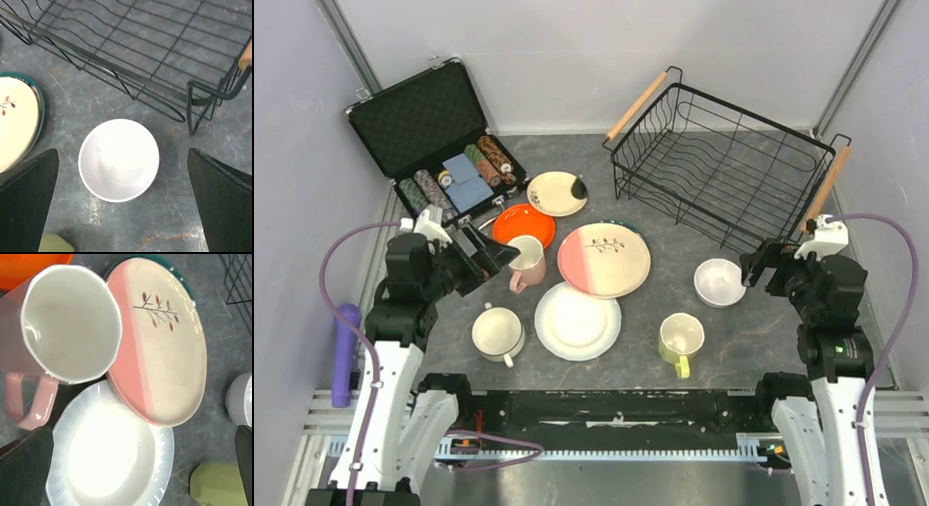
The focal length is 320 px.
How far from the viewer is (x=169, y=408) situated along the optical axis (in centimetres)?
39.0

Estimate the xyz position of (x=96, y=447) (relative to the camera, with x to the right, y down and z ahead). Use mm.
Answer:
(-32, 76, 358)

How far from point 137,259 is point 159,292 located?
0.06m

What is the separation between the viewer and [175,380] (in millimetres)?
411

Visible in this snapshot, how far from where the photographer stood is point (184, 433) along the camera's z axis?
48.3cm

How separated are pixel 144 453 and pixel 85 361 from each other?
184 millimetres

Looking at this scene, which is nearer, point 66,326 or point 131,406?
point 66,326

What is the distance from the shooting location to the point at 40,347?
1.016 feet

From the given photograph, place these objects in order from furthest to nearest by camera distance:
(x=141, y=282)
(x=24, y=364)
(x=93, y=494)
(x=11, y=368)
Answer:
(x=141, y=282) → (x=93, y=494) → (x=11, y=368) → (x=24, y=364)

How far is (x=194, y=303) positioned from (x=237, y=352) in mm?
184

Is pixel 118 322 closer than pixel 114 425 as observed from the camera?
Yes

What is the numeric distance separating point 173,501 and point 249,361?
33.0 centimetres

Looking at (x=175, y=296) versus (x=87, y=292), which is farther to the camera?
(x=175, y=296)

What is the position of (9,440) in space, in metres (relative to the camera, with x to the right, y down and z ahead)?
(-0.110, 0.058, 0.305)

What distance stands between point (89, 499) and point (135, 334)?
190 mm

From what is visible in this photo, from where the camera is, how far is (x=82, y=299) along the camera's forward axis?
25.7 cm

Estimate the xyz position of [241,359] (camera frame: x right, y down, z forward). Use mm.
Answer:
(227, -40, 607)

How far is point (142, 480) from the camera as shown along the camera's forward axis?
389 millimetres

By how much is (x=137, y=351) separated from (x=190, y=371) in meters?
0.11

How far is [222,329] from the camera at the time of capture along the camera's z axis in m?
0.56

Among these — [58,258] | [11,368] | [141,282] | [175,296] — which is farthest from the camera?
[175,296]

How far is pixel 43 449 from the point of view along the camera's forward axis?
0.441 ft

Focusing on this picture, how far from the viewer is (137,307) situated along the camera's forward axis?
0.38 meters
